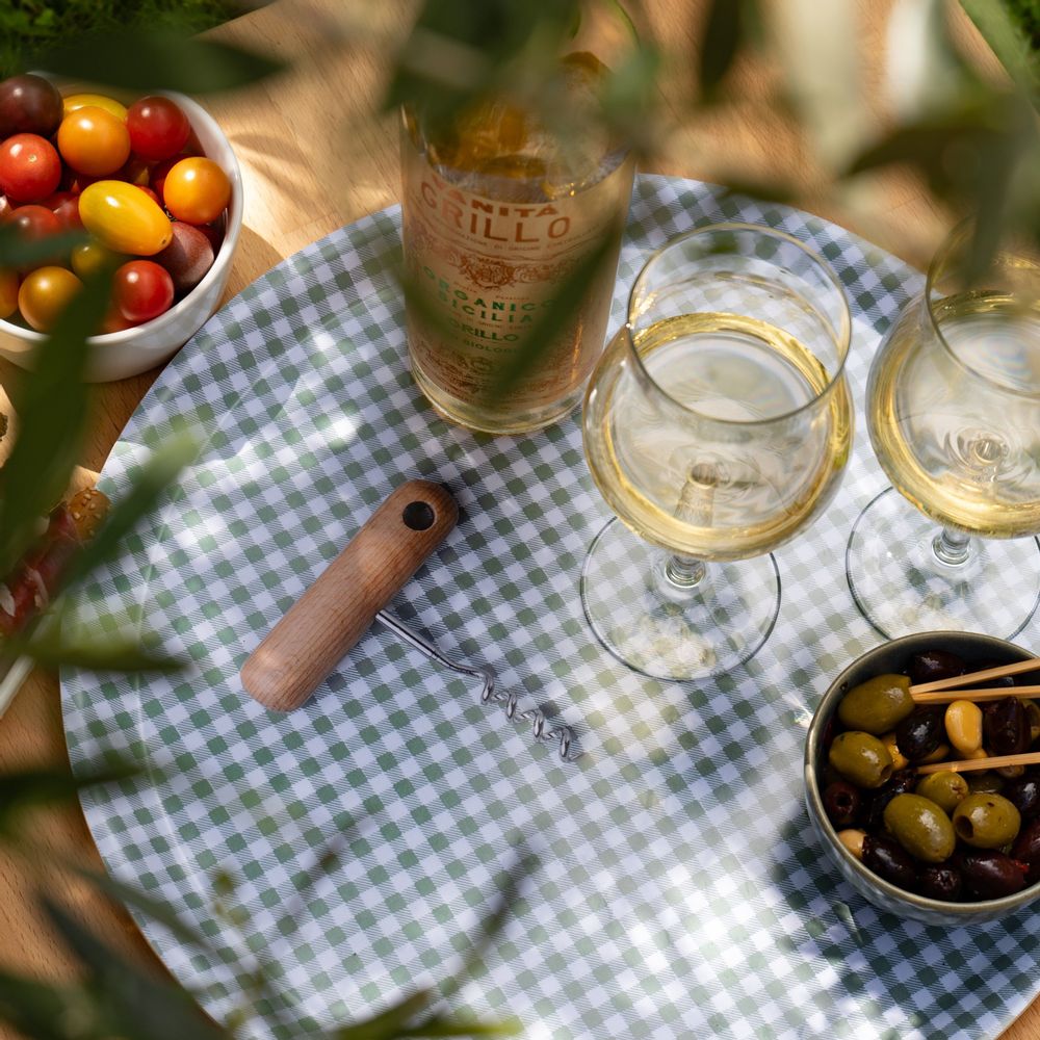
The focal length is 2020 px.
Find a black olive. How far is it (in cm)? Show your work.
Location: (990, 874)
Edges: (957, 864), (1024, 883)
Size in the image = sqrt((1024 - 957)^2 + (883 - 864)^2) = 70 px
Physical size ≈ 2.3 cm
Depth = focal length * physical size / size in the image = 2020 * 2.3 / 70 = 66.4 cm
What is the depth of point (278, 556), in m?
0.739
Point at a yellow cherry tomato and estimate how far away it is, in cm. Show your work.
Location: (124, 218)
Edges: (81, 193), (169, 243)
Size in the image = sqrt((169 - 81)^2 + (243 - 193)^2) = 101 px
Physical size ≈ 3.6 cm
Depth = focal length * physical size / size in the image = 2020 * 3.6 / 101 = 72.0 cm
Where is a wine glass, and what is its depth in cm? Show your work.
Location: (712, 445)
Edges: (659, 676), (759, 227)
Size in the image = sqrt((759 - 659)^2 + (676 - 227)^2) = 460 px
Physical size ≈ 15.2 cm
Depth = focal length * physical size / size in the image = 2020 * 15.2 / 460 = 66.7 cm
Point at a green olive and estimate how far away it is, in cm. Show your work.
Location: (877, 704)
Edges: (840, 719), (909, 691)
Size in the image = sqrt((909 - 840)^2 + (719 - 691)^2) = 74 px
Physical size ≈ 2.5 cm
Depth = focal length * physical size / size in the image = 2020 * 2.5 / 74 = 68.2 cm
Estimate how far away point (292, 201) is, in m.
0.790
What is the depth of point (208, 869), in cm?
69.8
